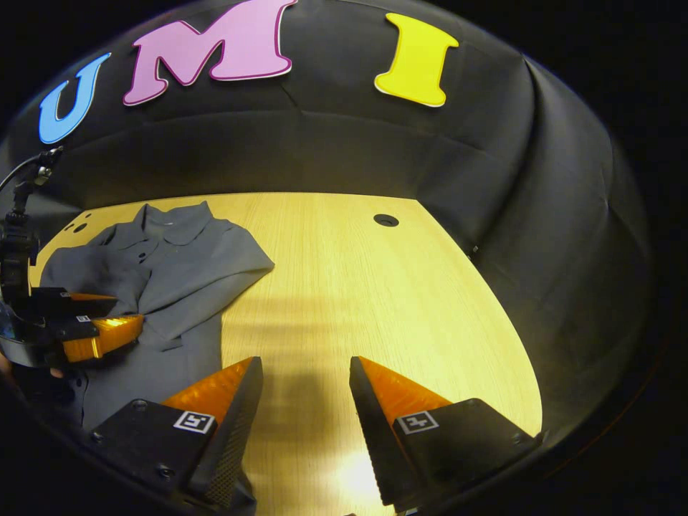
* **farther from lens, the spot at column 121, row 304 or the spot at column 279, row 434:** The spot at column 121, row 304
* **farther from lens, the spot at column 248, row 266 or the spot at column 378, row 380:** The spot at column 248, row 266
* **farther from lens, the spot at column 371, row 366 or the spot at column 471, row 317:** The spot at column 471, row 317
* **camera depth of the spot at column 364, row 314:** 271 mm
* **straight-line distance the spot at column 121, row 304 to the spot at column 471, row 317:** 478 mm
